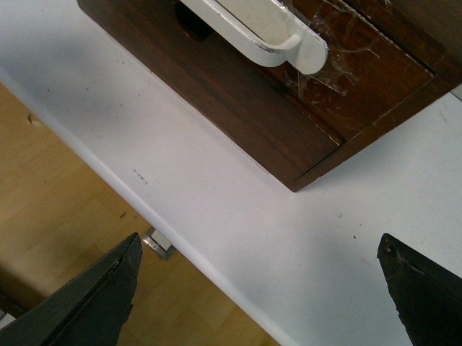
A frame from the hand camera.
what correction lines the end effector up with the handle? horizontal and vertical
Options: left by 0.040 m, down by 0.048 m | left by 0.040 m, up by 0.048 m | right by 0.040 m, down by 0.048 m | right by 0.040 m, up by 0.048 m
right by 0.040 m, up by 0.048 m
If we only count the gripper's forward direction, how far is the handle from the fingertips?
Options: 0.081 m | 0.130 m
0.130 m
